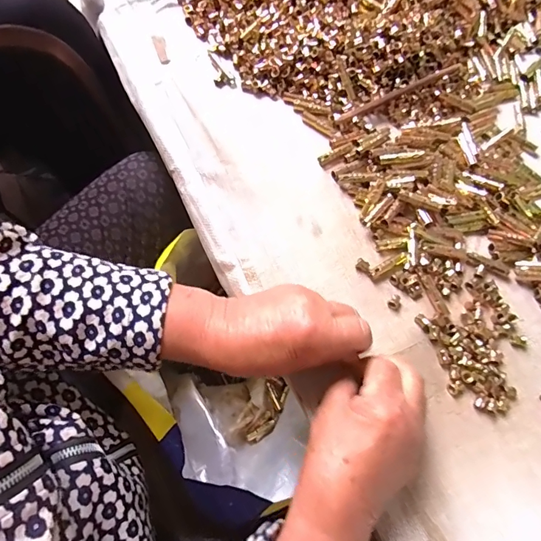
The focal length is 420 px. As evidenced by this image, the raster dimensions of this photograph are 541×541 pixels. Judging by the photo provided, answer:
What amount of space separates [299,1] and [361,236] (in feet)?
0.97

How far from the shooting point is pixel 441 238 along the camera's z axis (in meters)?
0.38

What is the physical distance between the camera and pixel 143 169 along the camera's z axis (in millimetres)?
469

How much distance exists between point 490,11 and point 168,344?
548mm

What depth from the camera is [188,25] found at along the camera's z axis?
0.48m

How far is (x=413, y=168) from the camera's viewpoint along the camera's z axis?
41.1 cm

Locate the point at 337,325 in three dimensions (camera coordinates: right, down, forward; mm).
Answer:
(46, 38, 288)

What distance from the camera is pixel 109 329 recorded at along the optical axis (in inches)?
11.35

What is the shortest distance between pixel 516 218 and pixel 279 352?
27.8cm

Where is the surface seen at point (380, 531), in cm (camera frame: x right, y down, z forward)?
(8.1, 19.1, 30.7)

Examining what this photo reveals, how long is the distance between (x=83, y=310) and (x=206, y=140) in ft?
0.71

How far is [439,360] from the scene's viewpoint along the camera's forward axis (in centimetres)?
35.1

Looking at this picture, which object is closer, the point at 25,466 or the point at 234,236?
the point at 25,466

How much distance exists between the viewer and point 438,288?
1.225ft

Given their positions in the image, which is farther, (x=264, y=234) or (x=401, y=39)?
(x=401, y=39)

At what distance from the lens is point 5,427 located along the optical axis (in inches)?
8.98

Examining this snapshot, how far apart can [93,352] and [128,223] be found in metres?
0.19

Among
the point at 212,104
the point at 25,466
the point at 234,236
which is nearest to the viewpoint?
the point at 25,466

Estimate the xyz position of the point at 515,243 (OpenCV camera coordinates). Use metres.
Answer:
(0.231, -0.025, 0.394)

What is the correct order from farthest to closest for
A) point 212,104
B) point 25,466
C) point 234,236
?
point 212,104 → point 234,236 → point 25,466

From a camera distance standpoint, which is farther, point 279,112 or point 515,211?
point 279,112

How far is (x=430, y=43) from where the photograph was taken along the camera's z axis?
46.3cm

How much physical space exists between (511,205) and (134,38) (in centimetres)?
43.4
